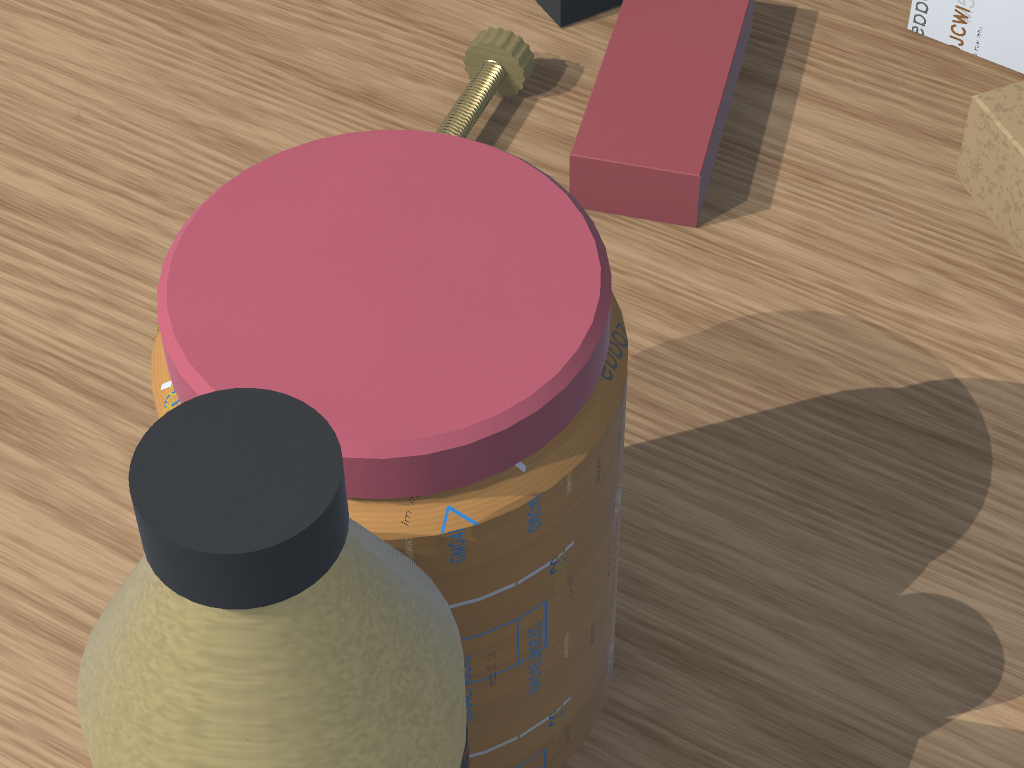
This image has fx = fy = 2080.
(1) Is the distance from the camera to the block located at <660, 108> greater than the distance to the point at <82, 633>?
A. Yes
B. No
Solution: A
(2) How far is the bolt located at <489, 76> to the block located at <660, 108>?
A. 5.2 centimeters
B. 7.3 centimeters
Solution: A
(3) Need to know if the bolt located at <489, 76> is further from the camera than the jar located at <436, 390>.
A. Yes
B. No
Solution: A
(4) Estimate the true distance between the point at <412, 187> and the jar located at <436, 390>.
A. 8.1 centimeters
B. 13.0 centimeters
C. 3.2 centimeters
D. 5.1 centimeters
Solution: D
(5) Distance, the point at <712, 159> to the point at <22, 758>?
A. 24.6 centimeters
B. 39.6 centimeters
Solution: A
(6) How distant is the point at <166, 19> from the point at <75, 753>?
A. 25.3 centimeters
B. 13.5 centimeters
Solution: A
